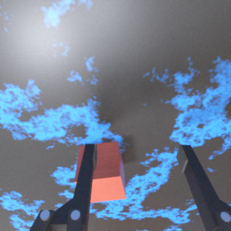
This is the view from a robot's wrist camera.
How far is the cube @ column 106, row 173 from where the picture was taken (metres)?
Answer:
0.147
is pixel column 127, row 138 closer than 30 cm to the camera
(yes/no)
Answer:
Yes.
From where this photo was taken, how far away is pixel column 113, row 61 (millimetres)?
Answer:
122
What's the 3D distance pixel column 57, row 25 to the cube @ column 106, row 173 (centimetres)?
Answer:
10.9
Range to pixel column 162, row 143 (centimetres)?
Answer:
17.6
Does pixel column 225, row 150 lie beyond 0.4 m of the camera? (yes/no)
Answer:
No.
